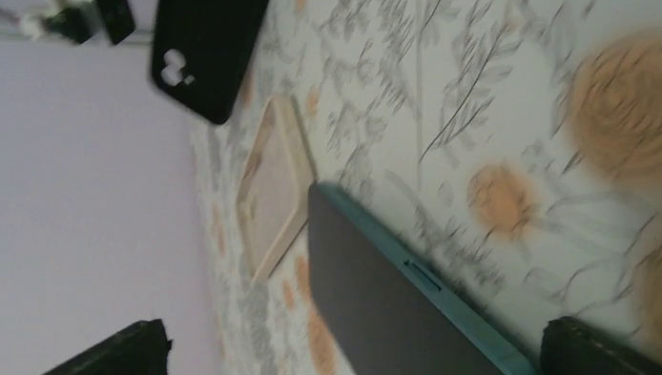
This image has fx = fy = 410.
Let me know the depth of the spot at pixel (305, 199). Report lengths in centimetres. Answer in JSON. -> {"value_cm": 22.7}
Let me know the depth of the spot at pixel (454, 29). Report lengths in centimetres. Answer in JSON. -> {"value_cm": 11.8}
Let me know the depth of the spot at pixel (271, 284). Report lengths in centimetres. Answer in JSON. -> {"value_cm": 32.4}
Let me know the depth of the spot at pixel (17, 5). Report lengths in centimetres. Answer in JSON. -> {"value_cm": 63.0}
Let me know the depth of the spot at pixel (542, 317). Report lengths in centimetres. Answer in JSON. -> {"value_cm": 9.9}
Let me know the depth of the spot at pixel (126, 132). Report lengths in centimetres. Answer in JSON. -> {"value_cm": 68.3}
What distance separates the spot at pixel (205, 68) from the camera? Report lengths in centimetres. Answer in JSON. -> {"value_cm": 32.2}
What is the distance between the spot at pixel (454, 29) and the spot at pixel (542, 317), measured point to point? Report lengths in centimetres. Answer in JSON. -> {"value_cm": 8.2}
